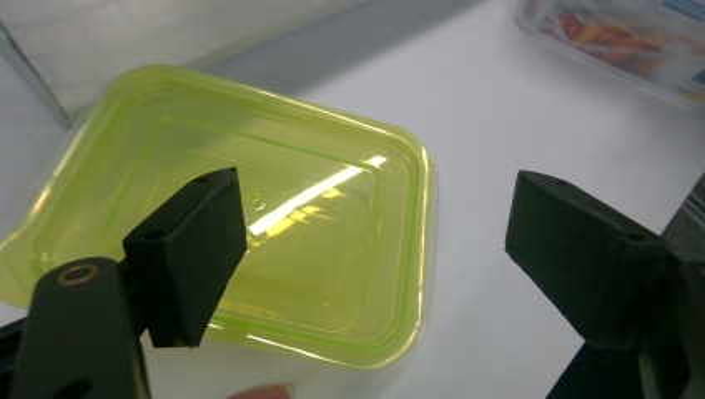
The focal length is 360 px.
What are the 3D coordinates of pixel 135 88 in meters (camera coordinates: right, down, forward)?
(-0.096, -0.049, 0.159)

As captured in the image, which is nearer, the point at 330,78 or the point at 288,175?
the point at 288,175

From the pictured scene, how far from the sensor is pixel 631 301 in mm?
73

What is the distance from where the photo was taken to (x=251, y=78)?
236mm

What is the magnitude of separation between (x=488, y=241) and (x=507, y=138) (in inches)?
3.38

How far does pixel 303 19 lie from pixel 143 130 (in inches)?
5.88

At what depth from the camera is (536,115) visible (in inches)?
10.88

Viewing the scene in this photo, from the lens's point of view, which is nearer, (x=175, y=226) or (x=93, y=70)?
(x=175, y=226)

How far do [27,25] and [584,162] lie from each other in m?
0.369

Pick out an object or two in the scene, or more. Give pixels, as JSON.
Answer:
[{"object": "clear container", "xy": [614, 32]}, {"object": "yellow-green lidded container", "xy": [250, 216]}]

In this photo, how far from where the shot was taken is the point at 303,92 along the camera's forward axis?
0.241 m

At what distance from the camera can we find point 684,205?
0.273m

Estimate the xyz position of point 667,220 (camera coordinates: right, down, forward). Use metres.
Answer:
(0.226, 0.015, 0.257)

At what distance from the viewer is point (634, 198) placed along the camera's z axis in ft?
0.852

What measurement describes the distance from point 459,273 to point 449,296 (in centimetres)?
1.6

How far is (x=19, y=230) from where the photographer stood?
128 mm

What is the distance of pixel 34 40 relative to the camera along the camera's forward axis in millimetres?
202

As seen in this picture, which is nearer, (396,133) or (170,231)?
(170,231)
